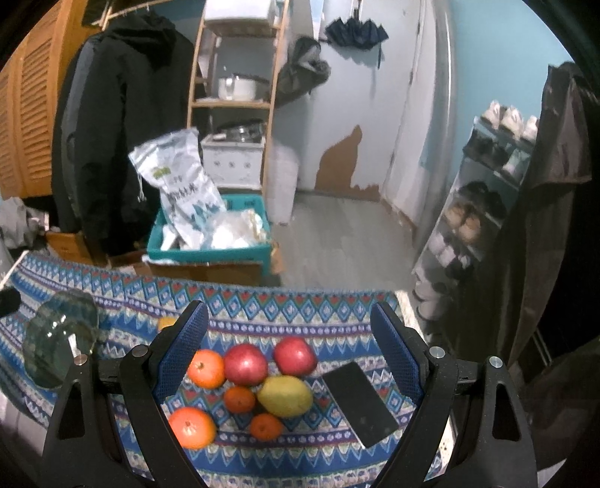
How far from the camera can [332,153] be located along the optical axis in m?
1.575

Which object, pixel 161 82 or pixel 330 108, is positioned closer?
pixel 161 82

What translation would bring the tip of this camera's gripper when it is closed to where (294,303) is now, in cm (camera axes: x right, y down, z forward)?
(0.8, 8.2, 31.4)

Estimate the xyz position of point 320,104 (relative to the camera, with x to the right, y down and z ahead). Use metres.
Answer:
(0.206, -0.925, 1.345)

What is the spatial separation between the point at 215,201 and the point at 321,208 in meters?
0.978

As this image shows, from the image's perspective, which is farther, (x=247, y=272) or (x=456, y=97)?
(x=456, y=97)

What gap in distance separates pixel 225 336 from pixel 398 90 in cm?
180.0

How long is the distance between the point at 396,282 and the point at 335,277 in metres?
0.331

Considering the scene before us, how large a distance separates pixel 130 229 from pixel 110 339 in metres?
0.594

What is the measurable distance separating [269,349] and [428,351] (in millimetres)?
355

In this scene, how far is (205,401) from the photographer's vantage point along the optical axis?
282mm

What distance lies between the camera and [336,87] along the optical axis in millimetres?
1270

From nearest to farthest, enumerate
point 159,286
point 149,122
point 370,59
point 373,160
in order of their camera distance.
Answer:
point 159,286, point 149,122, point 370,59, point 373,160

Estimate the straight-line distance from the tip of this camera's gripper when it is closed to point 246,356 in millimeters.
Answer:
219

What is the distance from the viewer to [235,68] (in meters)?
0.798

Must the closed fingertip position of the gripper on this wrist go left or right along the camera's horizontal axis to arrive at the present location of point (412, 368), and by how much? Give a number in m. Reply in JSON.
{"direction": "right", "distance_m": 0.043}

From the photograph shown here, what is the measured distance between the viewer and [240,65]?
0.791m

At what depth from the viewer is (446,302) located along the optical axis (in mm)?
892

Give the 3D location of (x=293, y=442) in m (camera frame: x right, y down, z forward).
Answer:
(0.004, 0.292, 0.246)

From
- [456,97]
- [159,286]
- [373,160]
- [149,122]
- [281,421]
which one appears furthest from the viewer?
[373,160]

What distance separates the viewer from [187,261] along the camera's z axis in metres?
0.576

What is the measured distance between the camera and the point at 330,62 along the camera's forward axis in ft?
3.792

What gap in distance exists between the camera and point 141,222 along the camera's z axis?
67.5 centimetres

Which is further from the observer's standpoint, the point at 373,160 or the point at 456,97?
the point at 373,160

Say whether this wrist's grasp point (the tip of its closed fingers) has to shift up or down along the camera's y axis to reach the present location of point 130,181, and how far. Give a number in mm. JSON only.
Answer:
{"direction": "up", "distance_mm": 234}

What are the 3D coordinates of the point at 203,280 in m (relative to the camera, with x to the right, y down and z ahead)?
(-0.249, 0.110, 0.630)

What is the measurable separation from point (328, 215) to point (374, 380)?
1.255 m
